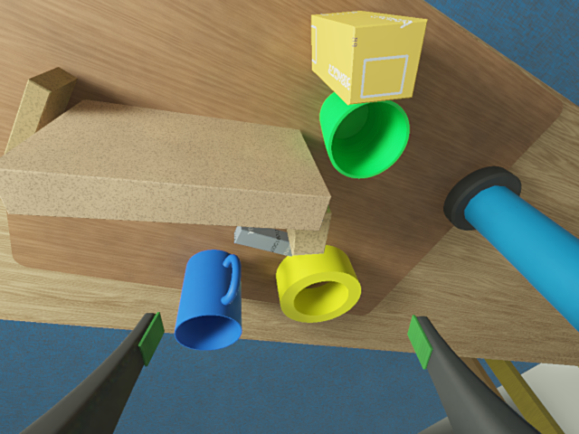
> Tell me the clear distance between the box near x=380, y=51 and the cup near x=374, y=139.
10 millimetres
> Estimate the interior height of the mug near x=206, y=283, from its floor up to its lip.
91 millimetres
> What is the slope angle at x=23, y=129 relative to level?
0°
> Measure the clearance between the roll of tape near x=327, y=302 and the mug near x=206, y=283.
52 millimetres
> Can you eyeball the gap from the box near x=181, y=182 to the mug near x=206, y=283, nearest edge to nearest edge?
115 millimetres
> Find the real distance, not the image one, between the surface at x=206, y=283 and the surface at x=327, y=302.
187 millimetres
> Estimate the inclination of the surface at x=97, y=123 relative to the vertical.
0°
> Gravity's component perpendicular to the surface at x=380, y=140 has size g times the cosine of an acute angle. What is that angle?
82°
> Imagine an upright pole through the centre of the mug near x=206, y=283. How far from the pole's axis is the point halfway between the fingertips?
198 millimetres
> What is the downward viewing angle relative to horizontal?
51°
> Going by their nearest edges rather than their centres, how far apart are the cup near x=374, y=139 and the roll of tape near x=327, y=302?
144 millimetres
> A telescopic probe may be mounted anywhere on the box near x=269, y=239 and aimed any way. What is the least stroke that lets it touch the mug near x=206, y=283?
13 millimetres
